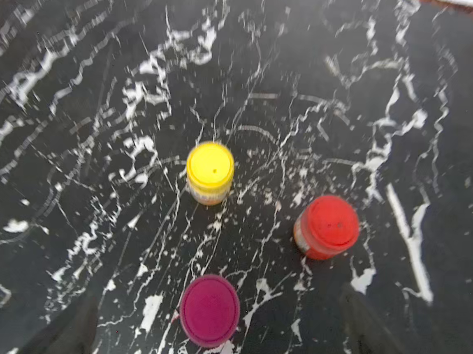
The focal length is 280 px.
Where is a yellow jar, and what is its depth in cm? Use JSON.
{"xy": [209, 173], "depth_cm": 18.6}
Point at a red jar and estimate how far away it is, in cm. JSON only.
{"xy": [325, 226], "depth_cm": 17.4}
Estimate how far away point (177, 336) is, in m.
0.173
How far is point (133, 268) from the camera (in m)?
0.189
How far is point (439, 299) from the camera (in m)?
0.191
